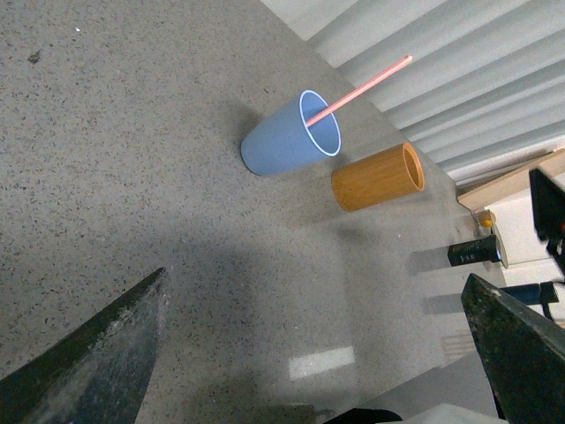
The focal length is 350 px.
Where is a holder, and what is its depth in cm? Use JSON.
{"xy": [378, 177], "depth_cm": 54.1}
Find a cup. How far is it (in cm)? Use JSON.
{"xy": [291, 144], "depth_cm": 37.2}
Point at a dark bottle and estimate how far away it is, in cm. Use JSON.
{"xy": [475, 253], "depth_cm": 94.6}
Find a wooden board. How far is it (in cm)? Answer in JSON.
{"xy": [516, 177], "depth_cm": 121.0}
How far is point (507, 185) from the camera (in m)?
1.249
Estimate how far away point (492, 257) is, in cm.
92.0
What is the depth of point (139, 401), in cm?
8.6
